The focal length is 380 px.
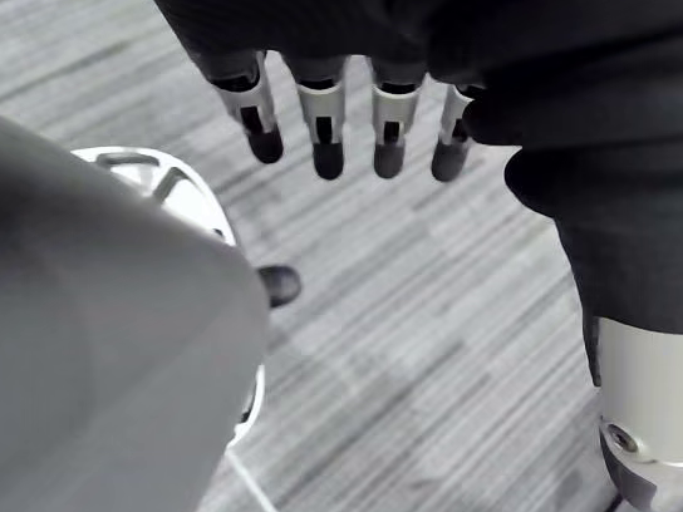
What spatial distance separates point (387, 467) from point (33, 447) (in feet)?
1.792

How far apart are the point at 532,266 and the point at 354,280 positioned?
1.124ft

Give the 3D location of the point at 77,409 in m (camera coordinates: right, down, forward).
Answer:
(-0.082, 0.048, 0.120)

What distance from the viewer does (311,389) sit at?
56.7 cm

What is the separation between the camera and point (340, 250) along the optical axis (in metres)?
0.627

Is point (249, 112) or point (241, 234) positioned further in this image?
point (241, 234)

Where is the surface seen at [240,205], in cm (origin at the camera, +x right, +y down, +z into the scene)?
(-16.0, -8.1, 61.2)

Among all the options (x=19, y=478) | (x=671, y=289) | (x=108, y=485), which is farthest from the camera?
(x=108, y=485)

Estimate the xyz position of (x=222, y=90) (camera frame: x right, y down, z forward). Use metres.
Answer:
(-0.040, -0.055, 0.130)

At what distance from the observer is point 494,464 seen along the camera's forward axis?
592 mm

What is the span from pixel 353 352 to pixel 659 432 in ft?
1.737

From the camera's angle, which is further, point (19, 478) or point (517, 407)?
point (517, 407)

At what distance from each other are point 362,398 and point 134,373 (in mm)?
487

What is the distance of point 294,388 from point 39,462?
1.552 ft

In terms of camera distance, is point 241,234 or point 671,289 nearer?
point 671,289

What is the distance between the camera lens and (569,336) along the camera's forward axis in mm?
673

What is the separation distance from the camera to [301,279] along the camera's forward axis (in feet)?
1.979

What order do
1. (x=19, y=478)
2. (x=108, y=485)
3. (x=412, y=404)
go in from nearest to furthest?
(x=19, y=478), (x=108, y=485), (x=412, y=404)

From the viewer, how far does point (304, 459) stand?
54.3cm

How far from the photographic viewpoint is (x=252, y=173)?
628mm

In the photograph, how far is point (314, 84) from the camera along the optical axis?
13.8 centimetres

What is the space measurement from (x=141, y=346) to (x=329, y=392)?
0.467m

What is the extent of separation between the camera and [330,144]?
175 millimetres
